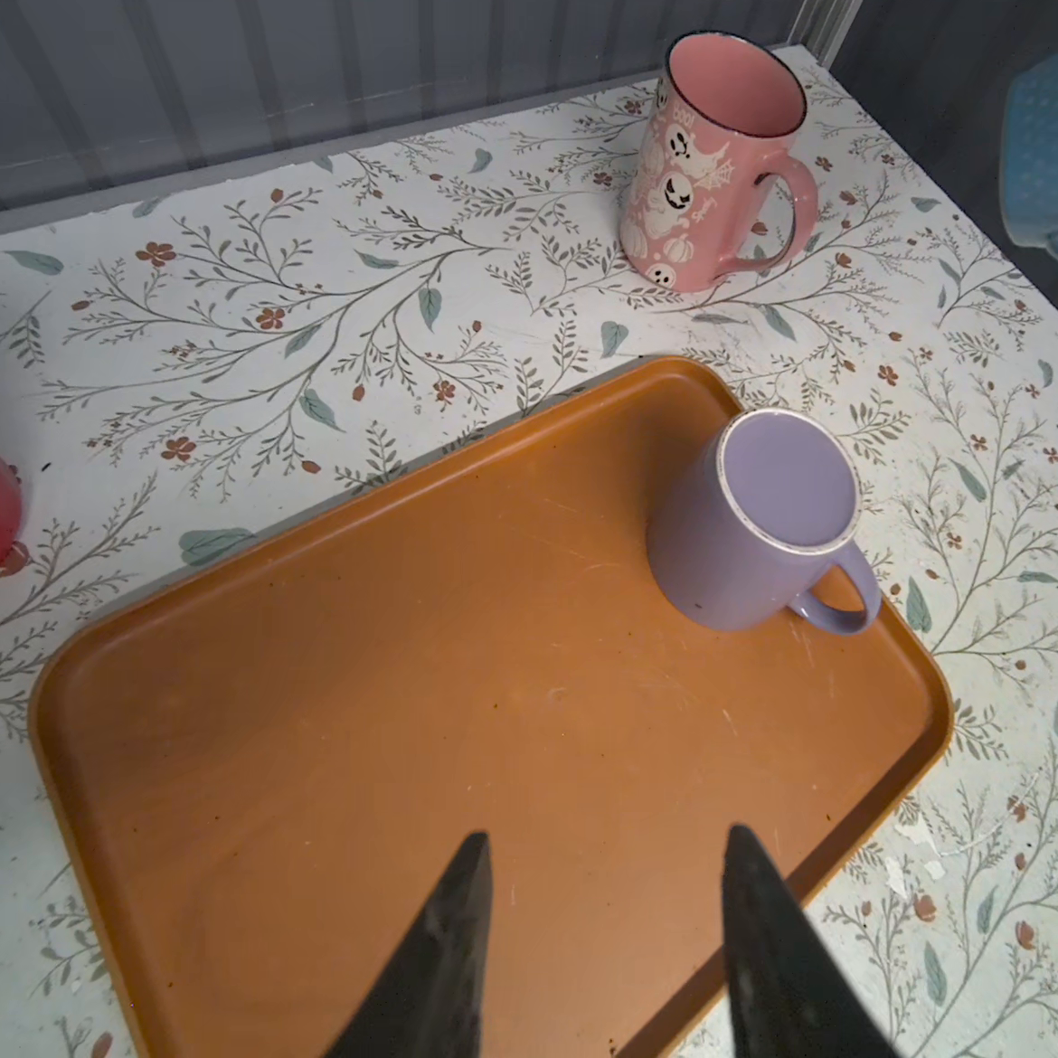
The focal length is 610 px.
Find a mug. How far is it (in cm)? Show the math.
Position in the image: (729, 99)
Edges: (641, 145), (815, 194)
Apparent span = √((815 - 641)² + (194 - 145)²) = 181 px
Actual span ≈ 10.8 cm
Distance = focal length · actual span / apparent span = 610 · 10.8 / 181 = 36.4 cm
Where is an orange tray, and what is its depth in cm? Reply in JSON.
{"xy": [439, 667], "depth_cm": 29.6}
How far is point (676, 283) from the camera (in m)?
0.422
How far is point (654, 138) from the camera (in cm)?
36.2
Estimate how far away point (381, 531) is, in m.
0.317
